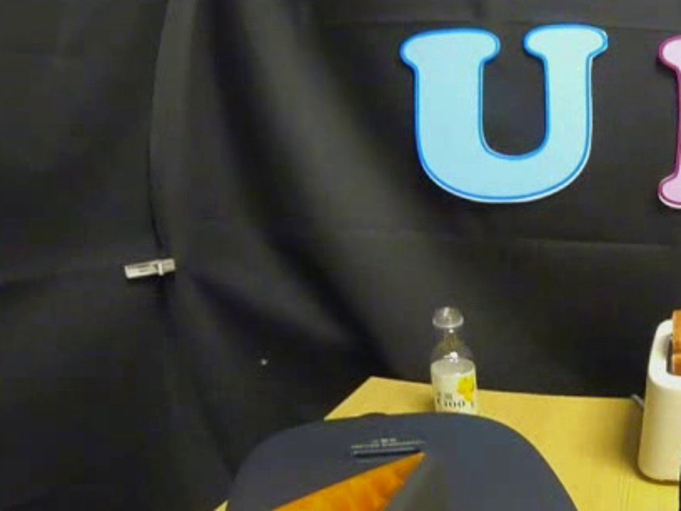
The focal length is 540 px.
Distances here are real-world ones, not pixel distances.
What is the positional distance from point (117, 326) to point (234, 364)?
254mm

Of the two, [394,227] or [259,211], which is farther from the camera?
[259,211]

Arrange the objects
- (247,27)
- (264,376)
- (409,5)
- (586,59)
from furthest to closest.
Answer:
(264,376), (247,27), (409,5), (586,59)

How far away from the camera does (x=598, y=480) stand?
53.1 cm

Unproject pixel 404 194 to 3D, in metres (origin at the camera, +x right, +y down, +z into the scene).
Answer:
(0.104, -0.112, 0.866)

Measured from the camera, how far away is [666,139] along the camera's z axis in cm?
67.0

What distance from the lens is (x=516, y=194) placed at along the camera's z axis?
2.585 feet

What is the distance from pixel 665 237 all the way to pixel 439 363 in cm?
40.4

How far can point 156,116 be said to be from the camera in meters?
1.006

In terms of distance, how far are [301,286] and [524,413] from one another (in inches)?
18.24

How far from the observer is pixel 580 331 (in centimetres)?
77.5

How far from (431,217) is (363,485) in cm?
73.7

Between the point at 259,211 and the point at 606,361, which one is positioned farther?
the point at 259,211

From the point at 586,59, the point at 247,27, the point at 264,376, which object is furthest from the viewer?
the point at 264,376

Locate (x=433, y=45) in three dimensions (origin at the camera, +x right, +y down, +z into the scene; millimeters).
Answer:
(132, -390, 815)

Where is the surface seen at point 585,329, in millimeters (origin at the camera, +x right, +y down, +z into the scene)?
(377, 140, 771)

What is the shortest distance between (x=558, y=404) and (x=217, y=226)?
2.313 feet

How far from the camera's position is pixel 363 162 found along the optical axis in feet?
2.926

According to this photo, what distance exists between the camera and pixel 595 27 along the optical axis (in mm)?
690

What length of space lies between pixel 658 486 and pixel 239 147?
91.8cm

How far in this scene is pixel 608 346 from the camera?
0.759 m

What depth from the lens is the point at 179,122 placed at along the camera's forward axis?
1.019m

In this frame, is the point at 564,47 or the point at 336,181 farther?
the point at 336,181
